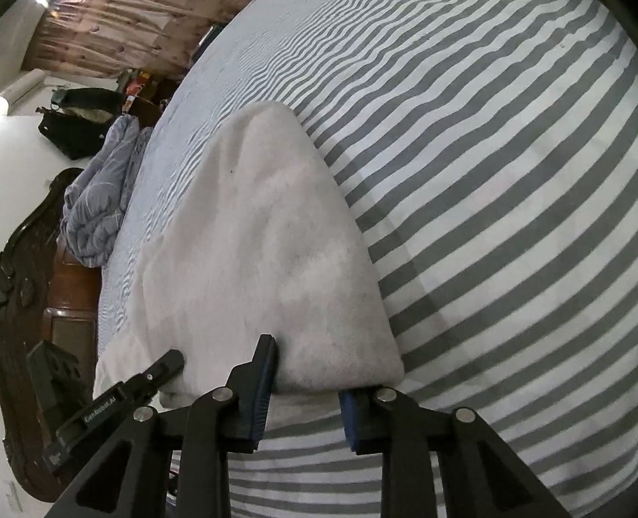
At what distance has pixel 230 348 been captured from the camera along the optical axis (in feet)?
0.506

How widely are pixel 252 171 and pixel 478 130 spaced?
135 millimetres

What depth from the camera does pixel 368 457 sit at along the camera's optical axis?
97 millimetres

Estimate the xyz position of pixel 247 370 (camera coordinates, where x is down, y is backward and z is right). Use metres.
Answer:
(0.042, -0.092, -0.027)

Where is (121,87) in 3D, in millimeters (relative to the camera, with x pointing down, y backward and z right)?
(-1936, -1869, -2107)

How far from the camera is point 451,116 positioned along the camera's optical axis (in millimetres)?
105

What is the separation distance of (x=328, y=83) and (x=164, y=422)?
22.1 cm

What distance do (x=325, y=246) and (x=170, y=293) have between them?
16.5cm

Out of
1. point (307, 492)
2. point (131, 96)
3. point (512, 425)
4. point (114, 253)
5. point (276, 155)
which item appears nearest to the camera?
point (512, 425)

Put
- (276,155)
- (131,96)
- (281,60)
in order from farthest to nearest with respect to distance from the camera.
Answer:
1. (131,96)
2. (281,60)
3. (276,155)

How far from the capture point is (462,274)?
0.091 m

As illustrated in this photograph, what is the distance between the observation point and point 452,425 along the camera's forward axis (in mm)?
62

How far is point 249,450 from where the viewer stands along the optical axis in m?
0.061

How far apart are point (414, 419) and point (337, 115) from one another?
16.8 cm

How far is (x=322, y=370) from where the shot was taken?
95 millimetres

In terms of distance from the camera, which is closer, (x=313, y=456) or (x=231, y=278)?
(x=313, y=456)

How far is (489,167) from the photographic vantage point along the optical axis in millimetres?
90

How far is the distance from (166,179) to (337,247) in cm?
45.1

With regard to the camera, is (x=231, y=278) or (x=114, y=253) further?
(x=114, y=253)

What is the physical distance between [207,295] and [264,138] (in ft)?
0.376

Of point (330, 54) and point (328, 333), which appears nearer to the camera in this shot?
point (328, 333)

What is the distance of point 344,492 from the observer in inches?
3.77

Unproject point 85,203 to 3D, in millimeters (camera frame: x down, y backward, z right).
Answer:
(-255, -783, -965)
